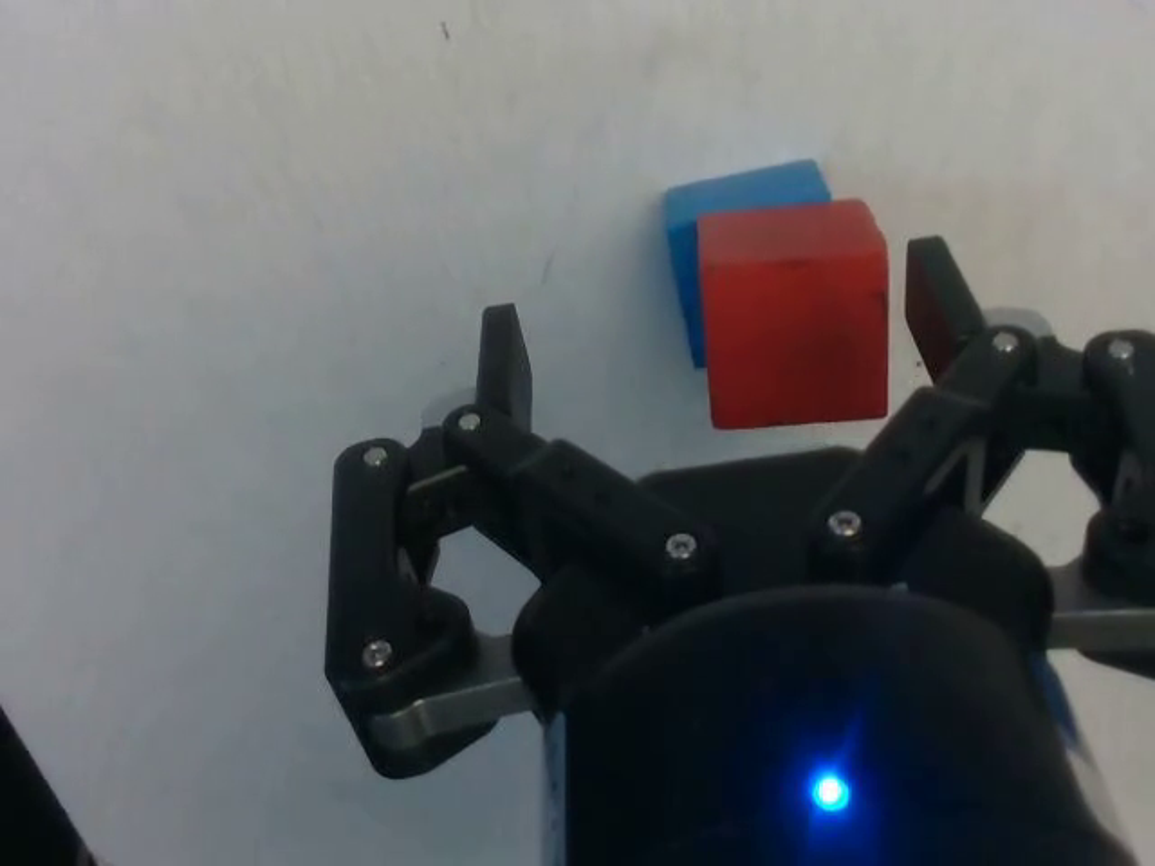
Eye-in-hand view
The red cube at (796, 280) is approximately 4.6 cm in width.
The red cube at (796, 280) lies at a distance from the blue cube at (787, 184) of about 7.7 cm.
